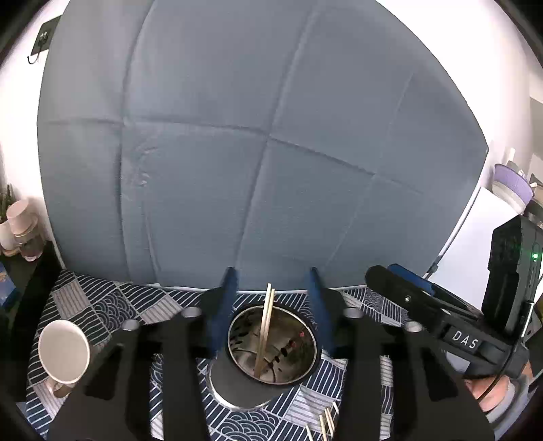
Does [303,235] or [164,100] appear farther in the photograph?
[303,235]

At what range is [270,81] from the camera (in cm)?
21.8

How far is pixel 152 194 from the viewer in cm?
26.1

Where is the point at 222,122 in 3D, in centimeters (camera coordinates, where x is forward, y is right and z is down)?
(23.3, -5.9, -12.2)

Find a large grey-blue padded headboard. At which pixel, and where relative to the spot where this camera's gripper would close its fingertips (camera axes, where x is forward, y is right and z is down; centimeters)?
(258, 163), offset (14.4, -1.6, -11.3)

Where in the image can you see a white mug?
(64, 350)

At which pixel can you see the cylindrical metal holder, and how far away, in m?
[237,386], 0.167 m

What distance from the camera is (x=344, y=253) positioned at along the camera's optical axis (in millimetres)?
432

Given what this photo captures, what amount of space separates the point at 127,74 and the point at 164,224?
0.740 ft

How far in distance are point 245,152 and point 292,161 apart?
68 mm

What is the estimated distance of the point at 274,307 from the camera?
0.229 meters

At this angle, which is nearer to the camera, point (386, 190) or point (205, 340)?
point (205, 340)

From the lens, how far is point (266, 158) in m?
0.274

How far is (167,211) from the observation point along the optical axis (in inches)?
11.10

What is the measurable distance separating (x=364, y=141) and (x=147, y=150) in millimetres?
320

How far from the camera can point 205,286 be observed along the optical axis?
1.284 feet

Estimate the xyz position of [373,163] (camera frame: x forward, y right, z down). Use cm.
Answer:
(31.9, 17.7, -10.0)

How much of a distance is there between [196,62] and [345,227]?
36.8cm

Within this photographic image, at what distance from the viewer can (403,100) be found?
26.5 cm

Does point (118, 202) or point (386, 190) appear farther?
point (386, 190)
